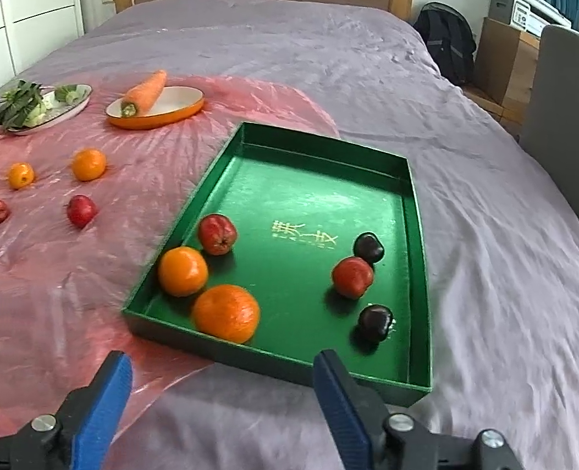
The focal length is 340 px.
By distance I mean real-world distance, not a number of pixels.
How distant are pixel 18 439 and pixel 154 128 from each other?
0.49 meters

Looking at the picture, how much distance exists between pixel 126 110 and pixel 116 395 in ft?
1.59

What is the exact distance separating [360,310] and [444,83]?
0.97 meters

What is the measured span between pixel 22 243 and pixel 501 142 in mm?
841

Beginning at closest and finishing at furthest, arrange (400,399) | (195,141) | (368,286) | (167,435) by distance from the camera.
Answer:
(167,435) < (400,399) < (368,286) < (195,141)

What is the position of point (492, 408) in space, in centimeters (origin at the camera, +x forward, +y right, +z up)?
(20.8, 16.9, -12.7)

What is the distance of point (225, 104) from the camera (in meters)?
0.53

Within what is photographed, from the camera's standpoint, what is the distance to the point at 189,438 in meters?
0.17

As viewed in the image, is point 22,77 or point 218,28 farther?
point 218,28

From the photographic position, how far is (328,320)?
259 mm

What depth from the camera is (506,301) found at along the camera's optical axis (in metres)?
0.29

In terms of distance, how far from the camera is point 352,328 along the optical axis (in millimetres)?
257

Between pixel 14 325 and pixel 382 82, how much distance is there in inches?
34.72

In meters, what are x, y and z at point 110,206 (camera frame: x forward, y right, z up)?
(0.314, -0.182, 0.032)

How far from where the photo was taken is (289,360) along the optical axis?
7.90 inches

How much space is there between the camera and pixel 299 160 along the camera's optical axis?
1.381 ft

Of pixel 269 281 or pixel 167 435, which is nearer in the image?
pixel 167 435

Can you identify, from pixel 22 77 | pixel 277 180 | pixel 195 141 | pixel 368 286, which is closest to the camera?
pixel 368 286

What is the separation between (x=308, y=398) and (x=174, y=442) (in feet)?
0.30

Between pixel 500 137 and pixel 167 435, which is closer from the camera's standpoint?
pixel 167 435

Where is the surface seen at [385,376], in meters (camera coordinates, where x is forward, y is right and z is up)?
(0.230, 0.075, -0.102)

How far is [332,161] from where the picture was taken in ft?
1.41

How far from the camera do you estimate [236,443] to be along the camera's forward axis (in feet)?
0.57
